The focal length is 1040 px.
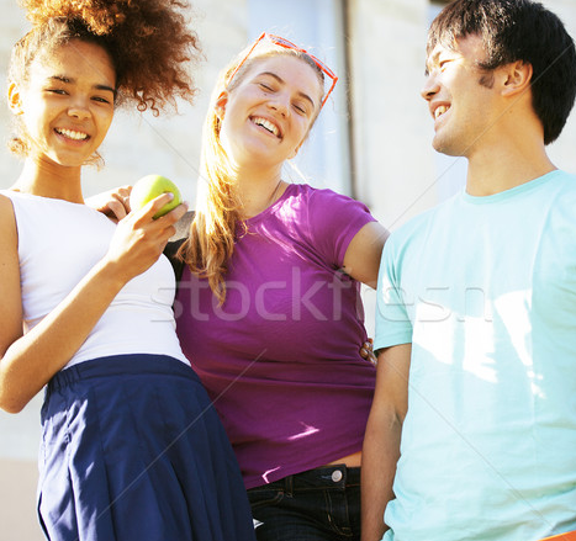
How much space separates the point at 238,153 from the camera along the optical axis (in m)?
3.21

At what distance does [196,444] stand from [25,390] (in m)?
0.42

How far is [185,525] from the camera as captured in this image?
7.76 ft

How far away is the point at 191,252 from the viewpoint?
3048 mm

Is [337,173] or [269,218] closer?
[269,218]

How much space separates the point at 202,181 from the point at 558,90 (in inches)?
43.6

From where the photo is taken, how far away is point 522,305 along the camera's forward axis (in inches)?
94.0

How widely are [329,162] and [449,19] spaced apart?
18.2 ft

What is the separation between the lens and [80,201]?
2931 millimetres

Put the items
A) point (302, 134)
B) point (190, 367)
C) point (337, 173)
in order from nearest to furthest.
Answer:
1. point (190, 367)
2. point (302, 134)
3. point (337, 173)

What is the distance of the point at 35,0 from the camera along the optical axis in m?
3.05

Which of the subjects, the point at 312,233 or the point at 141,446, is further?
the point at 312,233

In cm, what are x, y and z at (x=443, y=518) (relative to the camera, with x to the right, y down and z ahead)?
(35, 56, 234)

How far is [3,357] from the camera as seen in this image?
2390 millimetres

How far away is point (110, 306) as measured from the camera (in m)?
2.59

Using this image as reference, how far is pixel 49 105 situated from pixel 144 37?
491 millimetres

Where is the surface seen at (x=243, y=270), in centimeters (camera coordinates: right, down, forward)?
(-13, 0, 297)

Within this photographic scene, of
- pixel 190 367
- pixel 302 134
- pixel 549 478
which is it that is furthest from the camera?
pixel 302 134

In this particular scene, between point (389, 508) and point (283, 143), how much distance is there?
1219 millimetres

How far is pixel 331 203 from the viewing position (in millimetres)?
2984

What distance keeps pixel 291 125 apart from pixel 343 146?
5.30 m

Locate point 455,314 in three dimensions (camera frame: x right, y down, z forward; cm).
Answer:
(41, 11, 253)
